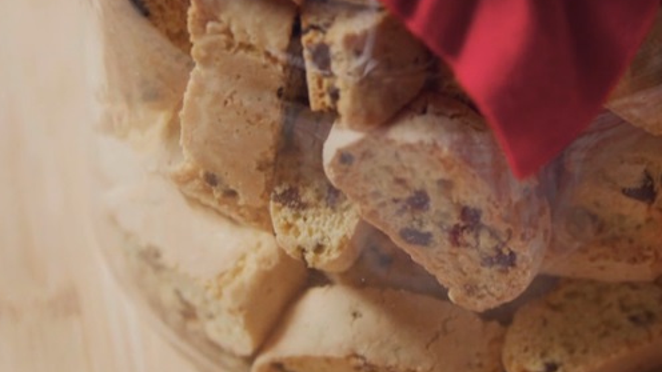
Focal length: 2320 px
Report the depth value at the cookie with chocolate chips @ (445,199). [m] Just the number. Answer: 0.451
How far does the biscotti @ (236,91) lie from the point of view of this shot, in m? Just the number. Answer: 0.460
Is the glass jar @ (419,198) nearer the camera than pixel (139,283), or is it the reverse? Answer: glass jar @ (419,198)
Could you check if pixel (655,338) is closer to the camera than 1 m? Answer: yes
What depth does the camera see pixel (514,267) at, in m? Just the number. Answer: 0.460
